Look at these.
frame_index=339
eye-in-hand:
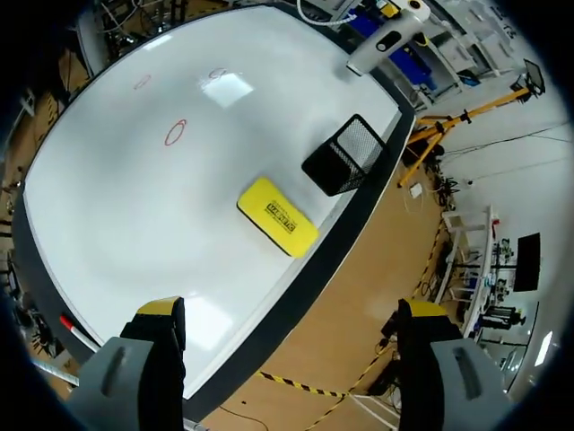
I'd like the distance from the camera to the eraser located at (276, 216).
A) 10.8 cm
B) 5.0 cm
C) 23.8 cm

C) 23.8 cm

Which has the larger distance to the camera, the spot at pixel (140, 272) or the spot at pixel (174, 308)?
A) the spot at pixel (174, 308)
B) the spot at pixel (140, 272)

B) the spot at pixel (140, 272)

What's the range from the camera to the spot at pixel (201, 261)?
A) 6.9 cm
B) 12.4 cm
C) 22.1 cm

C) 22.1 cm

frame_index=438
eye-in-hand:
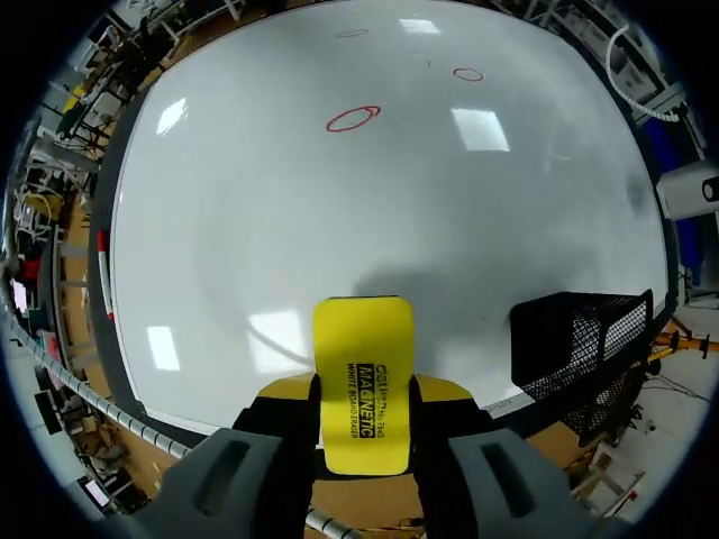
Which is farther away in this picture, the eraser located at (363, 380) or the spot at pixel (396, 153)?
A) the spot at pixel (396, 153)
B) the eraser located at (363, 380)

A) the spot at pixel (396, 153)

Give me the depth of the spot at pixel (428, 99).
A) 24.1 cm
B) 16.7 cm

B) 16.7 cm

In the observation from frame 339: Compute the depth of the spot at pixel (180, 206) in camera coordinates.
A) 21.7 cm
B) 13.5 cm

A) 21.7 cm

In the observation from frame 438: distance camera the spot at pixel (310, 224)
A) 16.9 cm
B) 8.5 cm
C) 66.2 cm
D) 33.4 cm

A) 16.9 cm

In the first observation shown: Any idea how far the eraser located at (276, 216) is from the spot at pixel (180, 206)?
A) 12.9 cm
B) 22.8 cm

A) 12.9 cm

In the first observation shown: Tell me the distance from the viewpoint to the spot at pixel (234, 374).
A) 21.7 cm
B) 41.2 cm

A) 21.7 cm

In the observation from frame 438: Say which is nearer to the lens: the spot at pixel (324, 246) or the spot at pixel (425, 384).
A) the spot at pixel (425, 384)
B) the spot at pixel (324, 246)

A) the spot at pixel (425, 384)

